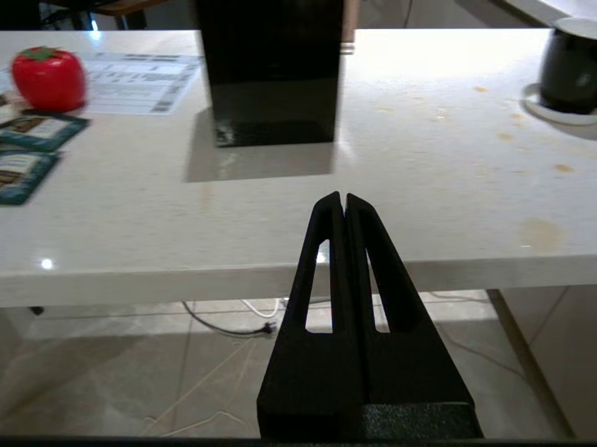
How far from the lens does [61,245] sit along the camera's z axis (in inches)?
13.08

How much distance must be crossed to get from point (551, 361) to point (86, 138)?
1.14m

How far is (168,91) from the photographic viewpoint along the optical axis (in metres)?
0.56

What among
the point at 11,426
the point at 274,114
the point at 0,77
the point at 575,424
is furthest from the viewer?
the point at 11,426

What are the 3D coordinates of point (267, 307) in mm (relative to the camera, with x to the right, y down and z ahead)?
(-98, 274, 1315)

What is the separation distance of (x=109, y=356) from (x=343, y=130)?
1.08m

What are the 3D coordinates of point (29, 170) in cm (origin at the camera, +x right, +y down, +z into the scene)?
(-26.2, -5.2, 40.1)

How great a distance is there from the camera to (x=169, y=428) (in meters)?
1.05

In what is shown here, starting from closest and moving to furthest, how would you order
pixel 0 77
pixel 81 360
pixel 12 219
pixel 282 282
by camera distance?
1. pixel 282 282
2. pixel 12 219
3. pixel 0 77
4. pixel 81 360

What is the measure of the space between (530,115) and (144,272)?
487 mm

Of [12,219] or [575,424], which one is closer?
[12,219]

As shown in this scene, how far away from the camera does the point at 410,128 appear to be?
1.576ft

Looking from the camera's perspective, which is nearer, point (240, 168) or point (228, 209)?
point (228, 209)

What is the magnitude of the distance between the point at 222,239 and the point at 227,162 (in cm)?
11.8

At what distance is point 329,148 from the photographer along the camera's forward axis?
1.455 ft

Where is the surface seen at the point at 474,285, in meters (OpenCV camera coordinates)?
(0.147, 0.052, 0.333)

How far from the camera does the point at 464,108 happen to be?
1.708 ft

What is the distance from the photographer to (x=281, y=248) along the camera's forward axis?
1.077 ft

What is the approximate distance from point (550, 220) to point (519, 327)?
93.1cm

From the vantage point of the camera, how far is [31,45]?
2.346 ft

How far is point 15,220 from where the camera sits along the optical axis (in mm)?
355

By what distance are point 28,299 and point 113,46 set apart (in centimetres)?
53.4
